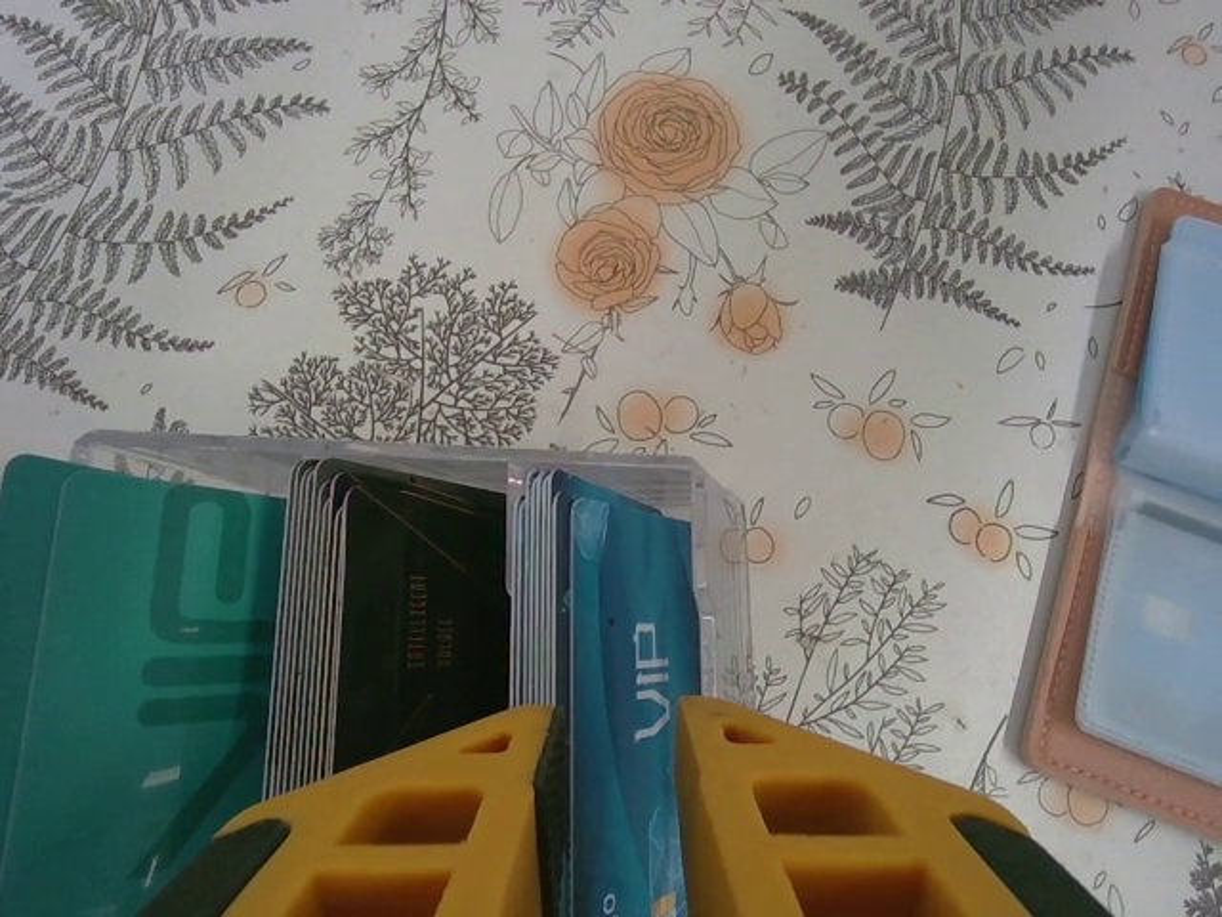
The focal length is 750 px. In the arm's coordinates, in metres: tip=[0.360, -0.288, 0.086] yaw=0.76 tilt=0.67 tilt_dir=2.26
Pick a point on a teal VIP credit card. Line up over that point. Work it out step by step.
Teal VIP credit card: pixel (640, 652)
Going straight down, the gripper lands at: (608, 711)
Offset right in the image ≈ 0.008 m
Offset up in the image ≈ 0.009 m
Image right, in the arm's axes = (cos(yaw), sin(yaw)) = (cos(0.76), sin(0.76)) = (0.725, 0.689)
Image up, in the arm's axes = (-sin(yaw), cos(yaw)) = (-0.689, 0.725)
Move = offset right · image right + offset up · image up = 0.008 · (0.725, 0.689) + 0.009 · (-0.689, 0.725) = (0.000, 0.012) m
New position = tip + move = (0.360, -0.288) + (0.000, 0.012) = (0.360, -0.276) m
Length of the move = √(0.000² + 0.012²) = 0.012 m
Already lined up (within 0.02 m)? 0.012 < 0.02, so yes
